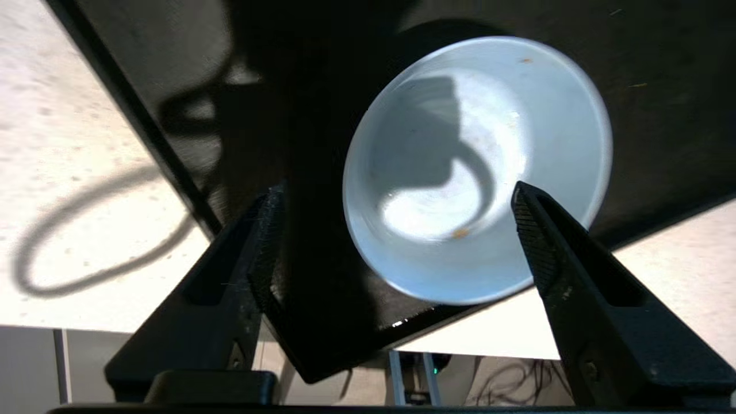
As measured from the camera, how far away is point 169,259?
0.196 metres

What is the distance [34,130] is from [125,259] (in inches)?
2.77

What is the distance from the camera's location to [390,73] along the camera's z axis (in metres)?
0.179

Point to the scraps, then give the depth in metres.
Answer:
(460, 233), 0.218 metres

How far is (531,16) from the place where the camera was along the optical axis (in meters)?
0.179

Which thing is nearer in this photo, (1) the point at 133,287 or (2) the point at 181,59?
(2) the point at 181,59

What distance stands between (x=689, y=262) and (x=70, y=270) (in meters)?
0.392

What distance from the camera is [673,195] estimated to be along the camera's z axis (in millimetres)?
238

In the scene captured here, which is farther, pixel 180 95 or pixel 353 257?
pixel 353 257

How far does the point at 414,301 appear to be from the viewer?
0.772 feet

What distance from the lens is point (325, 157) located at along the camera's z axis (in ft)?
0.625

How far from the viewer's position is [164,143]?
175 mm

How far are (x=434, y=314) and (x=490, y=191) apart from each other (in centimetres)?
8.6

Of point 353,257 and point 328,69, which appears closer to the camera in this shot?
point 328,69

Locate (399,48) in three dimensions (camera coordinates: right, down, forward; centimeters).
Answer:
(1.5, -7.7, 17.5)

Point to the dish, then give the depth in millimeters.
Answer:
[478,167], 204 millimeters

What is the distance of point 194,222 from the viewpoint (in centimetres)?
19.5

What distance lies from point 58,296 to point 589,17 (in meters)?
0.307

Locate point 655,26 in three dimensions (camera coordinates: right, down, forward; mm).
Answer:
(148, -97, 193)
